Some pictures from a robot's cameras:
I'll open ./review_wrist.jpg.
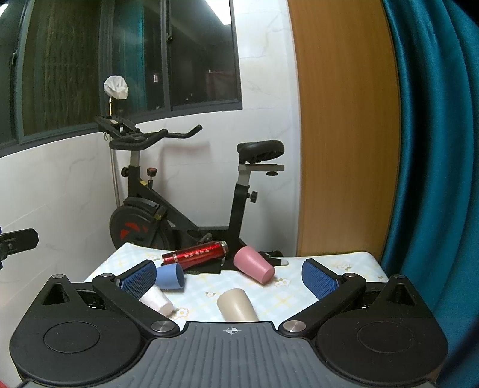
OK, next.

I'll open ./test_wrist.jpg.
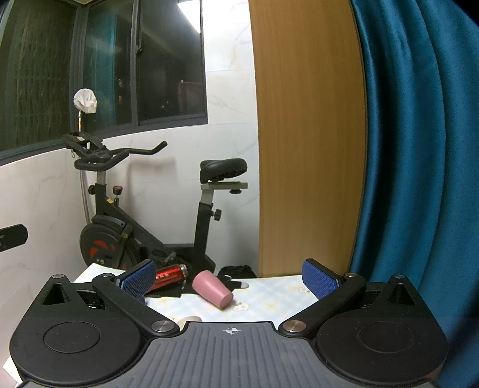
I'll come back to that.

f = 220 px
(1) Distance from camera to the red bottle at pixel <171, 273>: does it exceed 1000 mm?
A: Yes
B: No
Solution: B: No
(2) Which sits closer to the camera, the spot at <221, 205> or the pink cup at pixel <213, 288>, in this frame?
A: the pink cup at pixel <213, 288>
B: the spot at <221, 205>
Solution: A: the pink cup at pixel <213, 288>
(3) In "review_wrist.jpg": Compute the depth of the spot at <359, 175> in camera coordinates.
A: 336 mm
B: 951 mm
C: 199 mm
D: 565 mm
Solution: D: 565 mm
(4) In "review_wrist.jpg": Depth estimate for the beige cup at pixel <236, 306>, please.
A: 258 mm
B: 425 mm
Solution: B: 425 mm
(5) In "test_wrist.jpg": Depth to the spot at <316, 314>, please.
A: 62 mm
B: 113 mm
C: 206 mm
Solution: A: 62 mm
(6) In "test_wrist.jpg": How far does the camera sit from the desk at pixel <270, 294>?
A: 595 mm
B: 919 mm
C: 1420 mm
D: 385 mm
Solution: A: 595 mm
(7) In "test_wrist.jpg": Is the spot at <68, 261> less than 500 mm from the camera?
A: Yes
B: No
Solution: B: No
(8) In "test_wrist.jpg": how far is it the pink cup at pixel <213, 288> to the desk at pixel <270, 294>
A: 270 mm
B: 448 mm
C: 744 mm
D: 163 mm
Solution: D: 163 mm
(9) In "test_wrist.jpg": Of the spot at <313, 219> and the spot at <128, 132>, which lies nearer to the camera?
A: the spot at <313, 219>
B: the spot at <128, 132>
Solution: A: the spot at <313, 219>
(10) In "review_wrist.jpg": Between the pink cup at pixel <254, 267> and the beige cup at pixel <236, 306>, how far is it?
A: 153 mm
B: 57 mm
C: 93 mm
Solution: A: 153 mm
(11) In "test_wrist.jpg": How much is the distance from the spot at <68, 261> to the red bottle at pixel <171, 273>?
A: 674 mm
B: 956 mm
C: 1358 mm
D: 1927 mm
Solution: B: 956 mm
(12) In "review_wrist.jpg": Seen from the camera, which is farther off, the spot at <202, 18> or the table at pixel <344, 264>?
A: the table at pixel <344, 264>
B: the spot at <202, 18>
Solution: B: the spot at <202, 18>
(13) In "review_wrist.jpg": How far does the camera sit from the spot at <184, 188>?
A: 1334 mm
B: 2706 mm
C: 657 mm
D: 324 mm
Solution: A: 1334 mm
